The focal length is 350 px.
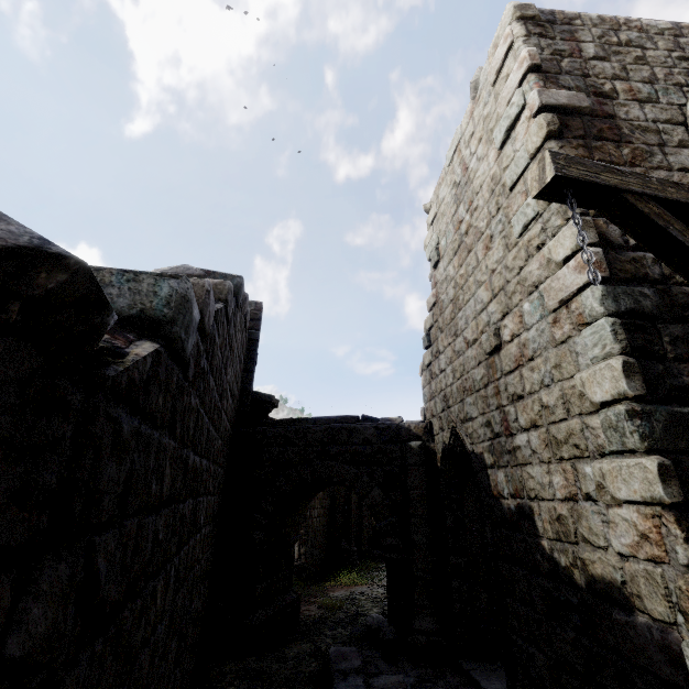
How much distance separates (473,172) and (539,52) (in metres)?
1.81

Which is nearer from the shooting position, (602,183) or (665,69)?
(602,183)

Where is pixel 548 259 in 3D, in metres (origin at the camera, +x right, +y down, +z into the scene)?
(2.40, -1.00, 4.18)

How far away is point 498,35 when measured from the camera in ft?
18.9

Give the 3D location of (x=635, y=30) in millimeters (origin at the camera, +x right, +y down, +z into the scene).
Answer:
(4465, -4826, 5474)

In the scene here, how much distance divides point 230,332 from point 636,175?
5459 millimetres

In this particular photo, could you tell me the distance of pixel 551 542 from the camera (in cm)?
404

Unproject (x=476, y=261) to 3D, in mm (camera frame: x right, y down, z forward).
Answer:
(2327, -1475, 6284)

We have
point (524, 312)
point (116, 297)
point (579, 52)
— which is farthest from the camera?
point (579, 52)

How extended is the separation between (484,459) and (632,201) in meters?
4.50

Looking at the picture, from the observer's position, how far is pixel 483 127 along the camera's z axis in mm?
6175

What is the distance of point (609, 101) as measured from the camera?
4724 millimetres

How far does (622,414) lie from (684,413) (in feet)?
1.64

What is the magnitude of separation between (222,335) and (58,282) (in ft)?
13.8

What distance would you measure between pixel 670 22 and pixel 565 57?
2.36 metres

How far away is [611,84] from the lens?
4.88 m

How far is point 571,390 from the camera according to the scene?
3.82 meters

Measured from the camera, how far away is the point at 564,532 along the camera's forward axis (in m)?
3.86

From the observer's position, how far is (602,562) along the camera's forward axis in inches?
131

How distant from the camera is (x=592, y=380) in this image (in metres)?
3.46

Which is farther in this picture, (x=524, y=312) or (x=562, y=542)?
(x=524, y=312)

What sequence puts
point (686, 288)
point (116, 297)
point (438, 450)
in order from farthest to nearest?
1. point (438, 450)
2. point (686, 288)
3. point (116, 297)

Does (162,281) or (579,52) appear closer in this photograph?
(162,281)
